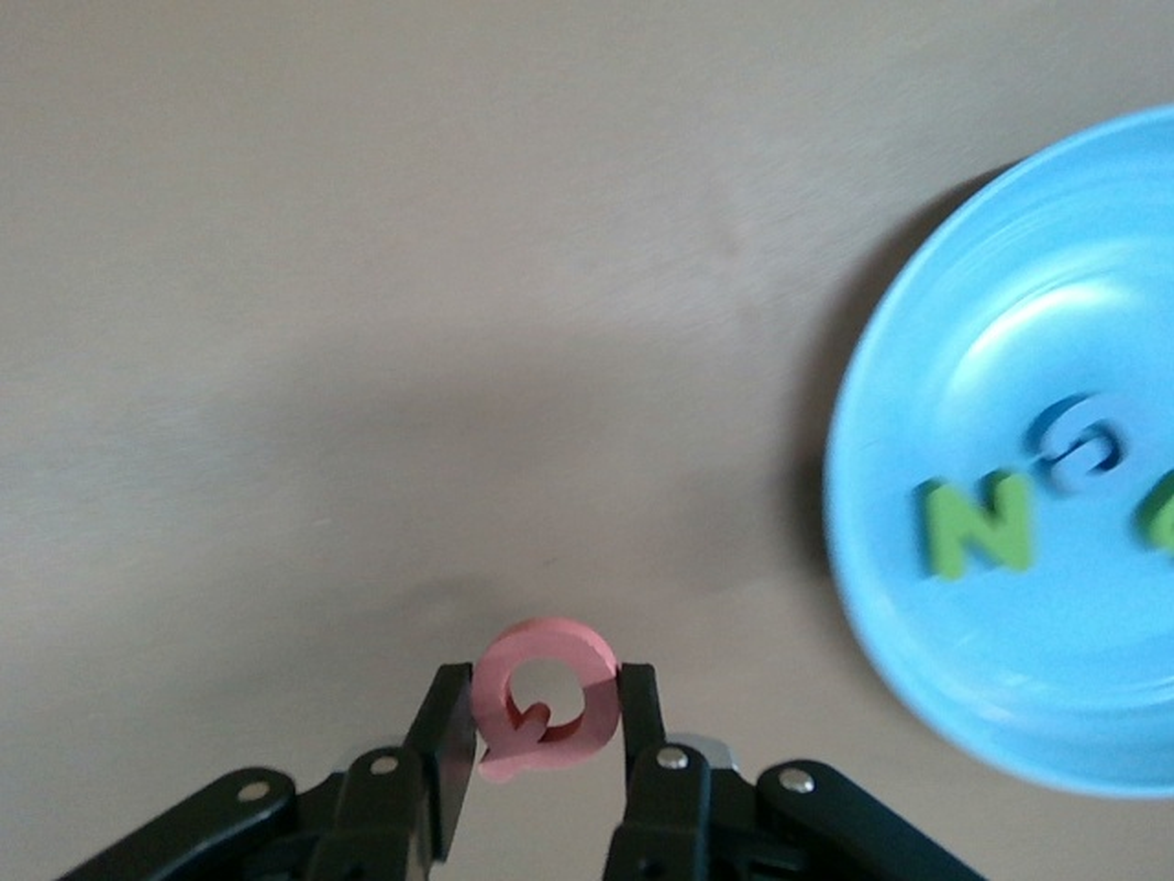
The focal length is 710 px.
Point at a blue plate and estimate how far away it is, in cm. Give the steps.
Pixel: (1000, 448)
Edges: (999, 178), (999, 766)
Apparent span = 766 - 178 = 588 px
Actual span ≈ 17.0 cm
Depth = focal length * actual span / apparent span = 710 * 17.0 / 588 = 20.5 cm
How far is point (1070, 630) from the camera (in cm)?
22.3
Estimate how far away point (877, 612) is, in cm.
21.0
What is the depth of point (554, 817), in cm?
24.0
